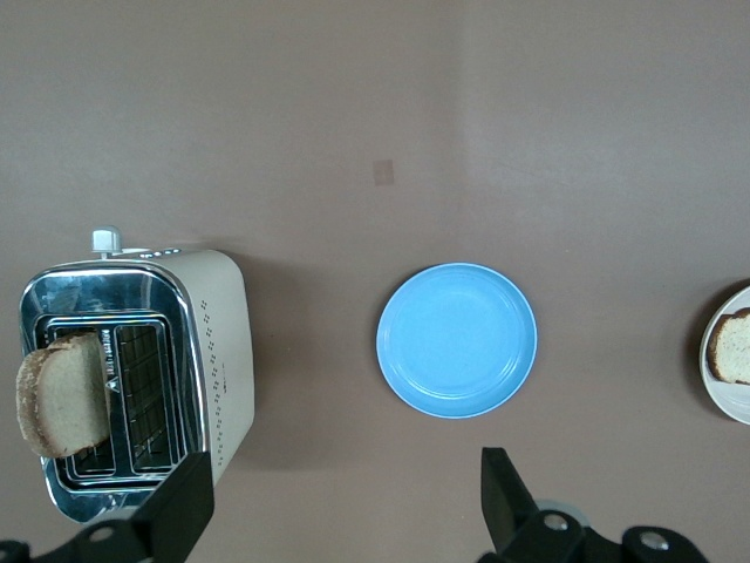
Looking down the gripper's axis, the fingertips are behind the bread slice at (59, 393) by 20.3 cm.
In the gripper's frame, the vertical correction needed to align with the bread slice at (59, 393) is 4.4 cm down.
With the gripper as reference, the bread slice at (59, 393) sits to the left.
